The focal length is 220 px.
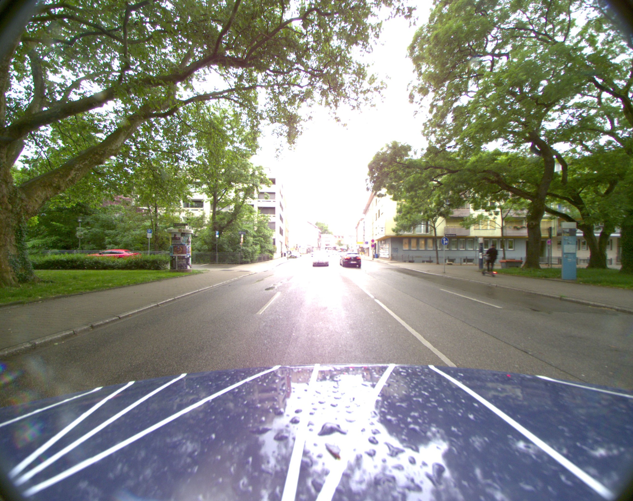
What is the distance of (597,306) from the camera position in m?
6.69

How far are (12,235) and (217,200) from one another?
72.9 ft

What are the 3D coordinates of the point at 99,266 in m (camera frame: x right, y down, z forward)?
(-15.75, 0.99, 16.00)

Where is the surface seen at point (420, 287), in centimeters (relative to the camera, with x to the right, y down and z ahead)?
(474, 157, 1021)

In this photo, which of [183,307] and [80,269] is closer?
[183,307]

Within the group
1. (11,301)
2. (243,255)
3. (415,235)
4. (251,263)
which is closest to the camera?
(11,301)

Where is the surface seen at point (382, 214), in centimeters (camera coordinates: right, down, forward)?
(1087, -643, 3761)

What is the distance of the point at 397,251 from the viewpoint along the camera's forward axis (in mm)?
34614

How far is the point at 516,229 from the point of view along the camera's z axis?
33368mm

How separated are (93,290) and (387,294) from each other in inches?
420

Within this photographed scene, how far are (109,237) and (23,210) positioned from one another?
21815 mm

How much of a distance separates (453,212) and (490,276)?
16.5 meters

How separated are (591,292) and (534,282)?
9.08 feet

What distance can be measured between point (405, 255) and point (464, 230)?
11649 mm

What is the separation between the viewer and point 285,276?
48.6 ft

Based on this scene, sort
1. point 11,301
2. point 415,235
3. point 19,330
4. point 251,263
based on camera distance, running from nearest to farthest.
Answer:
point 19,330, point 11,301, point 251,263, point 415,235

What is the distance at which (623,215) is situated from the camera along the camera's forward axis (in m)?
10.2

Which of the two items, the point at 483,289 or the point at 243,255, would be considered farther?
the point at 243,255

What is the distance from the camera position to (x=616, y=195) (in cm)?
1141

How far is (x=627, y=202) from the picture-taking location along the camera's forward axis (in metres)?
10.3

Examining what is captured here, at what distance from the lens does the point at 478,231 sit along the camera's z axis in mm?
33850

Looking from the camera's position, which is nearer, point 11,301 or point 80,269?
point 11,301

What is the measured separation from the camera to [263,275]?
51.8 feet
